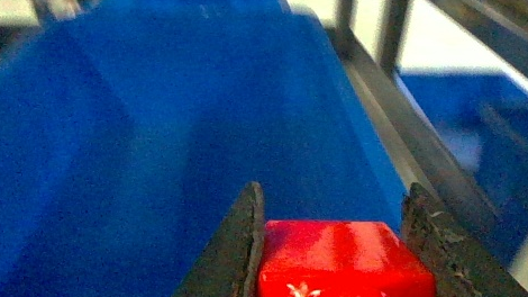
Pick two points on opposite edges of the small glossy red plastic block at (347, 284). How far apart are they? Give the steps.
Actual size ≈ 3.0 cm
Endpoints: (258, 284), (435, 284)
Size in pixels = 435 - 258 = 177 px
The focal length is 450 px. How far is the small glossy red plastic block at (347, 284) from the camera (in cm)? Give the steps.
Depth = focal length * actual size / size in pixels = 450 * 3.0 / 177 = 7.6 cm
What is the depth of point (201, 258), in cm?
7.3
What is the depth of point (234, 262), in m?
0.071
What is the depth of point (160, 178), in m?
0.542
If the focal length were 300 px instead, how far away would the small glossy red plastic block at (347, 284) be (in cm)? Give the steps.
Depth = focal length * actual size / size in pixels = 300 * 3.0 / 177 = 5.1 cm
